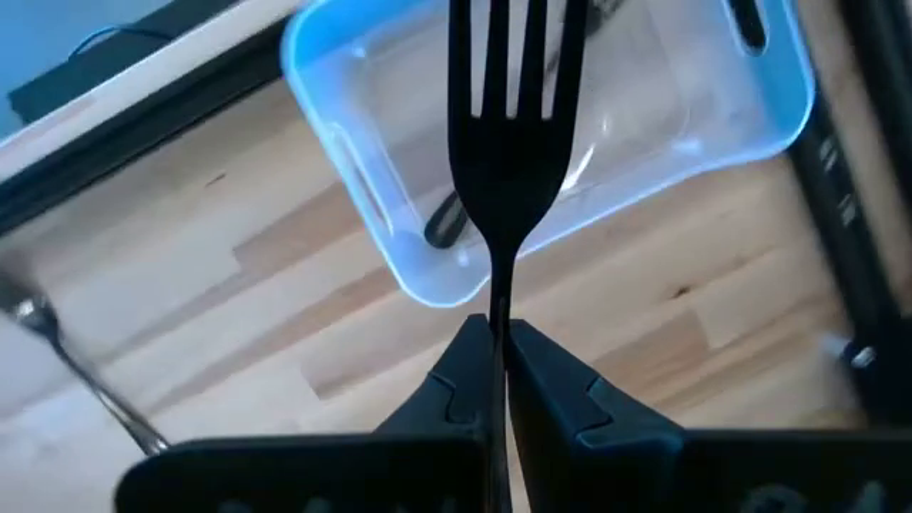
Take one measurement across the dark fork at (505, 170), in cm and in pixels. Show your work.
Physical size: about 2.6 cm
Edge pixels: (452, 170), (566, 172)
Apparent size = sqrt((566 - 452)^2 + (172 - 170)^2) = 114 px
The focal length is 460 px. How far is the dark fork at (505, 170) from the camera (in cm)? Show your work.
Depth = focal length * physical size / apparent size = 460 * 2.6 / 114 = 10.5 cm
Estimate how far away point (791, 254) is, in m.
0.285
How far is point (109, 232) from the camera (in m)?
0.283
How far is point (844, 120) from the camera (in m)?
0.264
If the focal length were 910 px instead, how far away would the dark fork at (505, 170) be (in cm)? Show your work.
Depth = focal length * physical size / apparent size = 910 * 2.6 / 114 = 20.8 cm
